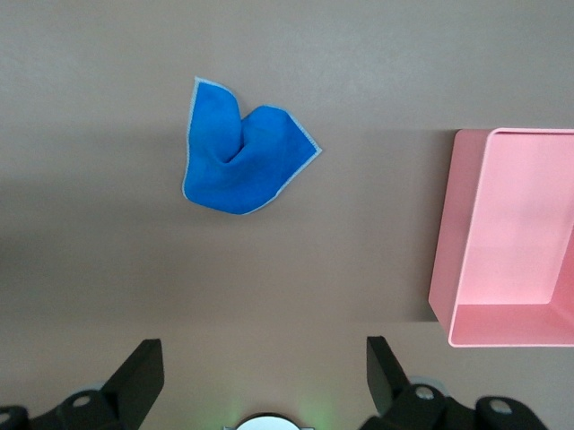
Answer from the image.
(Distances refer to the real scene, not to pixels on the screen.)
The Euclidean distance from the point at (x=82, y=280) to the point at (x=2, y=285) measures 13.7 centimetres.
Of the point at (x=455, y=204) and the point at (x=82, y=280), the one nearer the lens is the point at (x=455, y=204).
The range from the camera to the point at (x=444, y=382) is 66.7 centimetres.
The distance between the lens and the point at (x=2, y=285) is 58.3 centimetres.
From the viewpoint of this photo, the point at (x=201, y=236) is 56.2 centimetres away.
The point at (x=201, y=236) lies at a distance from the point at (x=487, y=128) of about 46.9 centimetres.
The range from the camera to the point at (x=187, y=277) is 58.4 centimetres.
